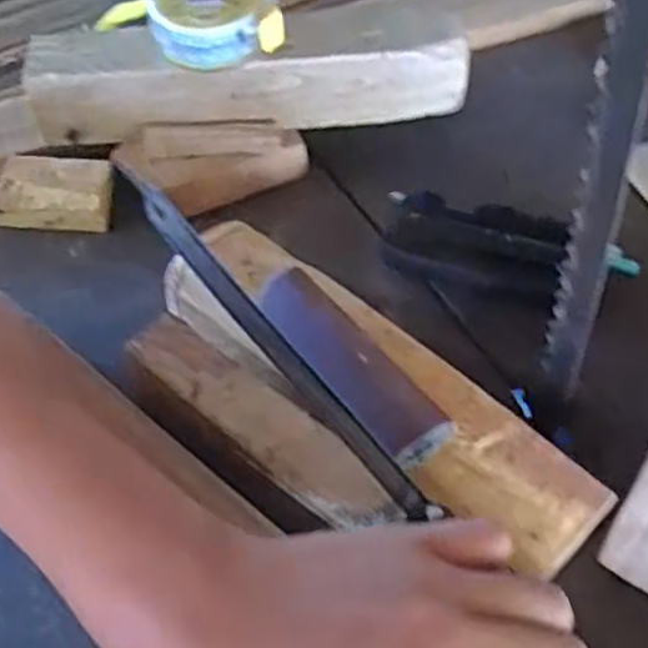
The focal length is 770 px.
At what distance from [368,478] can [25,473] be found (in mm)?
126

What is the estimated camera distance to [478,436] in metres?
0.319

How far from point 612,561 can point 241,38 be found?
12.02 inches

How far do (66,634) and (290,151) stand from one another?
0.287 m

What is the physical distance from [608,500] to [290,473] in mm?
125

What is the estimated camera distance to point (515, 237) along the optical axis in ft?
1.411

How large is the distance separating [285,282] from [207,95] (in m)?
0.157

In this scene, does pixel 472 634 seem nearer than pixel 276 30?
Yes

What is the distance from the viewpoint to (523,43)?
0.553m

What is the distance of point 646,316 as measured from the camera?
16.23 inches

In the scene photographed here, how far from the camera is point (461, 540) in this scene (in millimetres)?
242

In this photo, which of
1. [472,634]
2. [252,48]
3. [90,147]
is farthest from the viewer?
[90,147]

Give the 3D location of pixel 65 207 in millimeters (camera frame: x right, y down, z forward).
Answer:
(-149, -65, 441)

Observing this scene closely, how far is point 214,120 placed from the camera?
0.454 m

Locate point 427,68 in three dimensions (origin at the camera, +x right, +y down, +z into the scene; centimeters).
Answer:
(5.6, -14.0, 44.5)

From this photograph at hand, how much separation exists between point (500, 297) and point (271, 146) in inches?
6.14

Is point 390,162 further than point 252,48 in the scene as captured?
Yes

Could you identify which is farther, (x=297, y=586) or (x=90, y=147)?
(x=90, y=147)

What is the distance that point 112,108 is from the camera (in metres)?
0.445

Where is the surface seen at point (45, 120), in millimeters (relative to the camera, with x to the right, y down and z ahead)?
(-162, -117, 451)

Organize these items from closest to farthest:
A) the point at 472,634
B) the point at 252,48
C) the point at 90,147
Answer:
the point at 472,634 → the point at 252,48 → the point at 90,147

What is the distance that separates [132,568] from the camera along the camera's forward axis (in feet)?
0.760

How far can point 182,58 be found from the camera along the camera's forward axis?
1.364ft
